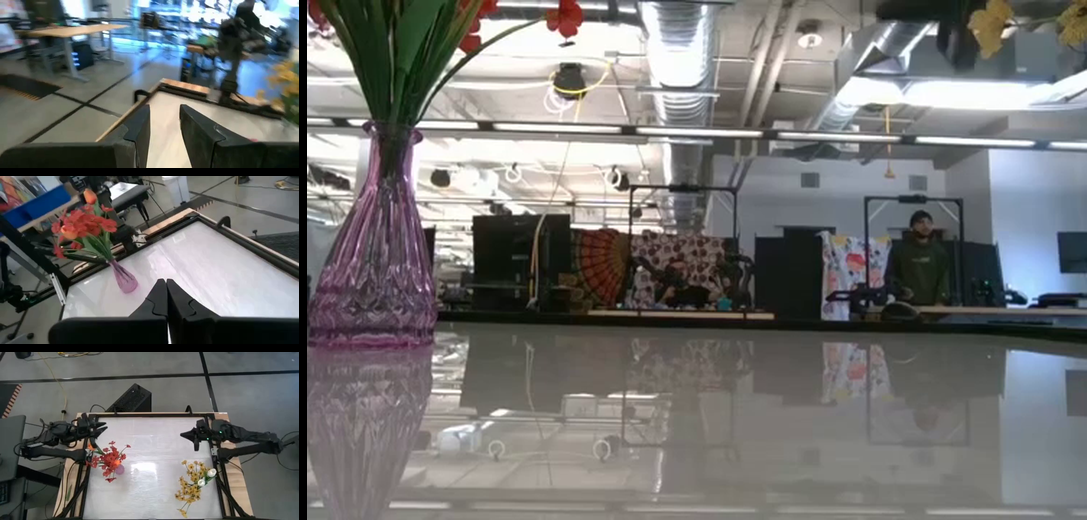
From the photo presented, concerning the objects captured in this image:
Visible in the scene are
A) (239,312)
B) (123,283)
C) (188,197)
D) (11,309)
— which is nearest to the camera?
(239,312)

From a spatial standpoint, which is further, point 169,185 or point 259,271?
point 169,185

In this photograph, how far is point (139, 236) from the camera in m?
0.821

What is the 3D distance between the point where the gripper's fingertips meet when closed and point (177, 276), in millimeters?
436

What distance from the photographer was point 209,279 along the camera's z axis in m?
0.476

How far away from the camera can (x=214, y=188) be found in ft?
10.470

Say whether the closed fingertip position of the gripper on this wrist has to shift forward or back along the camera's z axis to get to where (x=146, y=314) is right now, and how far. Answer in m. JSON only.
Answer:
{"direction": "back", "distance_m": 0.050}

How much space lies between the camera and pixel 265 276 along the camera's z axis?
16.26 inches

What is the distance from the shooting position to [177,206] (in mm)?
3136

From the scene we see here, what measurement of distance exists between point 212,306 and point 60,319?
56.6cm

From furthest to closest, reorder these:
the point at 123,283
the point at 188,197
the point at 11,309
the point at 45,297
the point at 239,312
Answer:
the point at 188,197, the point at 11,309, the point at 45,297, the point at 123,283, the point at 239,312

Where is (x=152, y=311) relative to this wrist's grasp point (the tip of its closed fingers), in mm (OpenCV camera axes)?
(-10, 2, -48)

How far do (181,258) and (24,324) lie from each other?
8.009ft

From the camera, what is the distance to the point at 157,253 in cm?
68.6

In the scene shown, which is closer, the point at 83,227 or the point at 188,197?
the point at 83,227

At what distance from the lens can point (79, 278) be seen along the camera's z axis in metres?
0.753

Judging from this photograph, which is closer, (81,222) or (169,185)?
(81,222)

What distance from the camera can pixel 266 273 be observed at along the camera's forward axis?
1.376ft

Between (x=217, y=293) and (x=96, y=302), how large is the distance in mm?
437

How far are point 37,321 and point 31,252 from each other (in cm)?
185.1

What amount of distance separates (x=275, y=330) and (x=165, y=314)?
1.45 inches

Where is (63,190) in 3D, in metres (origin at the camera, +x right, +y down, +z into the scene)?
(-1.141, -0.920, 1.939)

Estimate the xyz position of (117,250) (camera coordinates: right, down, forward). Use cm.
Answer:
(-18.1, -5.5, 80.9)

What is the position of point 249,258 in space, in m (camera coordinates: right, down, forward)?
(0.314, -0.006, 0.479)

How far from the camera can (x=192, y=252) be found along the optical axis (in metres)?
0.604

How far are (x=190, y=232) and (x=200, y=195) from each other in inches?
111.37

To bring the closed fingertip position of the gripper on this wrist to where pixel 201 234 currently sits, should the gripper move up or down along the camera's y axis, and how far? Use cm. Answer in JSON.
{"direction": "up", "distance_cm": 13.7}
